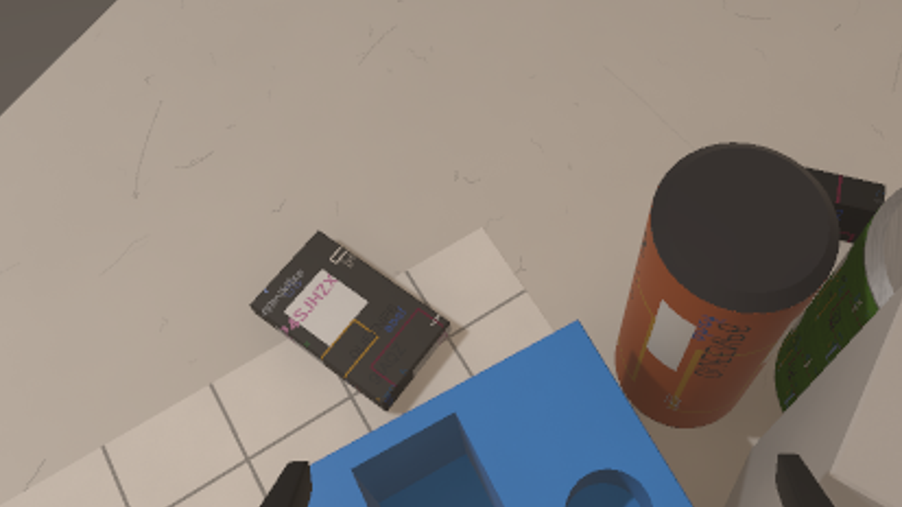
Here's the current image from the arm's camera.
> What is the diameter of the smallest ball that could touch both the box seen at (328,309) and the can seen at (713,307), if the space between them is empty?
6.7 cm.
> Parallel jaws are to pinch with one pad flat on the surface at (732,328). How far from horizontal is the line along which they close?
0°.
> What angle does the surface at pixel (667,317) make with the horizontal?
90°.
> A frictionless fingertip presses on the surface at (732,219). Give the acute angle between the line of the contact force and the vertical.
0°.
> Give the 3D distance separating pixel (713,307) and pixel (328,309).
18.0 cm.
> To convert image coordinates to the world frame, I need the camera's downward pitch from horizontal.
65°.
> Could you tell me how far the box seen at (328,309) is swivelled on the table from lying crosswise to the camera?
38°.
